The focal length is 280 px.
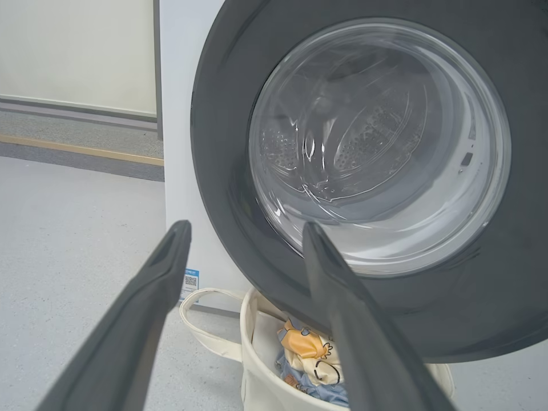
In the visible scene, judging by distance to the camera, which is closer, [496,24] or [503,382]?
[496,24]

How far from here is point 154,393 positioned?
0.510 meters

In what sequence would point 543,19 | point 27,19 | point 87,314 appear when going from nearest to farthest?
point 543,19 < point 87,314 < point 27,19

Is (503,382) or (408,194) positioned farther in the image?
(503,382)

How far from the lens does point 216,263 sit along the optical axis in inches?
23.46

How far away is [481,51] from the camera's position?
0.342 metres

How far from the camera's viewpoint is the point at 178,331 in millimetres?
626

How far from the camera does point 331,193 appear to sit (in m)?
0.505

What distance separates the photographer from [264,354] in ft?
1.660

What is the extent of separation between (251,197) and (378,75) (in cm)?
26.2

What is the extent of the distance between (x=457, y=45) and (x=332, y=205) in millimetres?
286

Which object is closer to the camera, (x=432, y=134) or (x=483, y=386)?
(x=432, y=134)

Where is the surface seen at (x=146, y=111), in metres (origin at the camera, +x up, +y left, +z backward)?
(0.390, 0.523, -1.131)

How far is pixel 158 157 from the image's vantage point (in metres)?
1.052

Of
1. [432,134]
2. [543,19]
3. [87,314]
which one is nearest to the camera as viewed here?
[543,19]

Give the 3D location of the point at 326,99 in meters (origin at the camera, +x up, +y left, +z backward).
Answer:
(0.158, -0.079, -0.425)

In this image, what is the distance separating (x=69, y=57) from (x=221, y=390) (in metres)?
1.241

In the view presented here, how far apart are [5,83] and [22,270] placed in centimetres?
87.1

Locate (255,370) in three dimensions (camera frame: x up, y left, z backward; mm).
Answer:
(-234, 26, -400)

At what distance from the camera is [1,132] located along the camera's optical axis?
98.4 centimetres

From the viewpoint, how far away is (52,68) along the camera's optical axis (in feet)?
3.358

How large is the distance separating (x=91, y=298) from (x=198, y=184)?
47.9 cm

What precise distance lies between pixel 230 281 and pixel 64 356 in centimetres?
37.1
